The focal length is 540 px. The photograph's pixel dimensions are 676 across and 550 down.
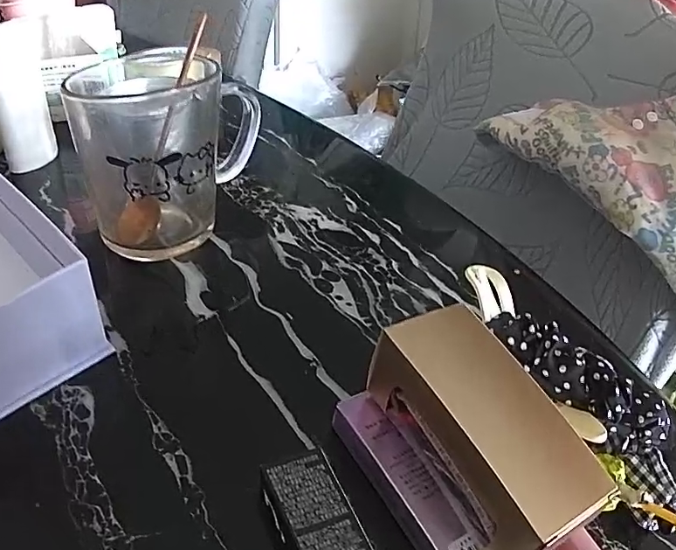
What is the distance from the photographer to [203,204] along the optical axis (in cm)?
30.2

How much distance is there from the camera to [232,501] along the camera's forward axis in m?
0.195

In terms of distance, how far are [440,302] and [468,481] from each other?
146 millimetres

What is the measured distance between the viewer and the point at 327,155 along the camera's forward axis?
1.465 ft

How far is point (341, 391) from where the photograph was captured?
9.75 inches

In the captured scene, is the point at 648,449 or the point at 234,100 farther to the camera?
the point at 234,100

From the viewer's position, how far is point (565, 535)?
152mm

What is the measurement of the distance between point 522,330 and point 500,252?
14.5 centimetres

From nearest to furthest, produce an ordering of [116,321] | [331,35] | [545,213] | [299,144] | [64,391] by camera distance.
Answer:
1. [64,391]
2. [116,321]
3. [299,144]
4. [545,213]
5. [331,35]

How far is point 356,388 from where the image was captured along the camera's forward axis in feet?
0.820

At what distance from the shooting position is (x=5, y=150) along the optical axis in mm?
388

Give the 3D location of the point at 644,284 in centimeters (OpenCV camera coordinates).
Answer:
(27.6, -0.9, 42.8)

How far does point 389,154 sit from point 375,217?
29.1 centimetres

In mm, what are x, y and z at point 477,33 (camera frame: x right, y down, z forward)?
(165, -271, 544)

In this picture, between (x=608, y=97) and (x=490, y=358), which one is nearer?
(x=490, y=358)

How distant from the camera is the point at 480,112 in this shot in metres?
0.553

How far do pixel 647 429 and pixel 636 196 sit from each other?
220 millimetres

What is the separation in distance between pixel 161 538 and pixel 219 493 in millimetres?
30

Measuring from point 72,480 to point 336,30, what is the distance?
2.240 m

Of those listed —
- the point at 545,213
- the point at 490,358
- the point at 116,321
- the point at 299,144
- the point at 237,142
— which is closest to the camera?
the point at 490,358

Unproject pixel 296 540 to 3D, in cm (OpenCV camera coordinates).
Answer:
(-1.2, 9.0, 16.7)

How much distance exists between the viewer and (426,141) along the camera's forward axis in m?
0.600

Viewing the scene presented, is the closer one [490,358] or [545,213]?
[490,358]
